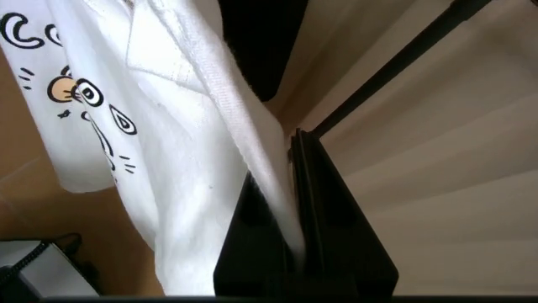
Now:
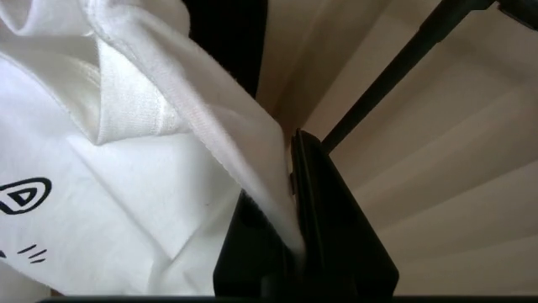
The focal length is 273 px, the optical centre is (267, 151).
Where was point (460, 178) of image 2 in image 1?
[468, 171]
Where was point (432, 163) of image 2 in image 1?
[444, 153]
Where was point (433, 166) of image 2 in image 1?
[445, 155]
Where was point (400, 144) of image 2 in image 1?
[417, 129]
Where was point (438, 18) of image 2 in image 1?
out of view
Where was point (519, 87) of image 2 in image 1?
out of view
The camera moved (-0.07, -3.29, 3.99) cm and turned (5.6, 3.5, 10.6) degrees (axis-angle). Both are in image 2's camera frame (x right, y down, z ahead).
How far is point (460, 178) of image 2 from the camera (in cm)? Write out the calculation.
Match in image 1: (468, 171)
Lens distortion: small
With the camera's turn undone = (468, 171) rotated by (-5.6, -3.5, -10.6) degrees = (447, 162)
Parallax in y = 162 - 178 = -16 px
Pixels from centre = 162 - 151 = 11 px
Depth = (focal length * move down - pixels from centre * move ahead) / parallax = (273 * (-3.29) - 11 * 3.99) / (-16) = (-898.17 - 43.89) / (-16) = -942.06 / (-16) = 58.9 cm
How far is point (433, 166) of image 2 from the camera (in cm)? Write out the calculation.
Match in image 1: (445, 155)
Lens distortion: small
With the camera's turn undone = (445, 155) rotated by (-5.6, -3.5, -10.6) degrees = (422, 151)
Parallax in y = 151 - 166 = -15 px
Pixels from centre = 151 - 151 = 0 px
Depth = (focal length * move down - pixels from centre * move ahead) / parallax = (273 * (-3.29) - 0 * 3.99) / (-15) = (-898.17 - 0) / (-15) = -898.17 / (-15) = 59.9 cm
